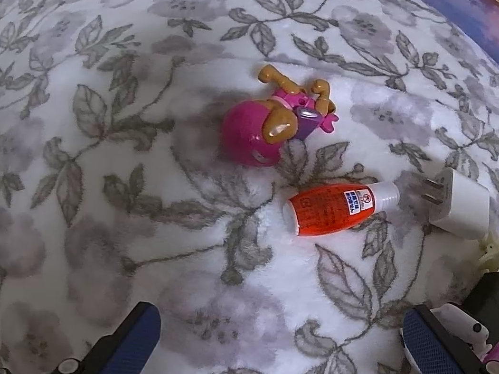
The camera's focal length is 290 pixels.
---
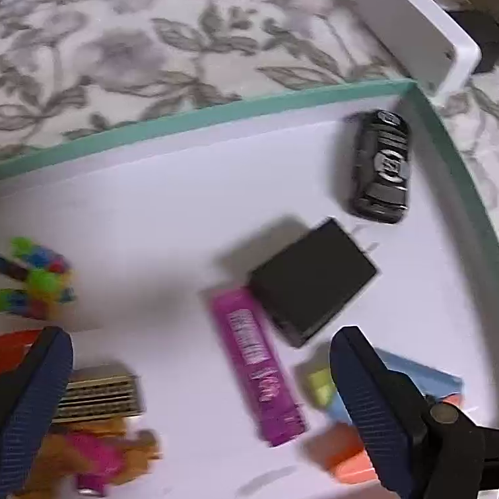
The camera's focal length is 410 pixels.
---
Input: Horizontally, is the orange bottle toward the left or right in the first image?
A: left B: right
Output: B
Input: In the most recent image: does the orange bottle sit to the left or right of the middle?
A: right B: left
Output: B
